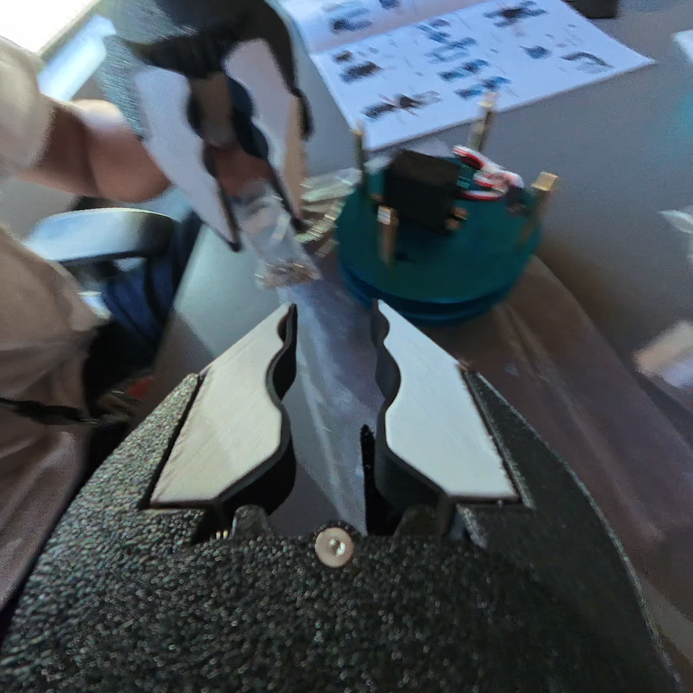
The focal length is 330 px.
Q: is the spot at pixel (528, 338) behind the spot at pixel (648, 556) depth-wise
(A) Yes
(B) No
A: (A)
Q: Estimate how far the spot at pixel (220, 365) lies from the spot at pixel (648, 556) in the physical scene.
(A) 0.199 m
(B) 0.068 m
(C) 0.341 m
(D) 0.116 m
A: (A)
Q: How far is the spot at pixel (46, 498) beyond the spot at pixel (220, 365) as seen from the camera?
(A) 0.187 m
(B) 0.089 m
(C) 0.391 m
(D) 0.043 m
A: (A)
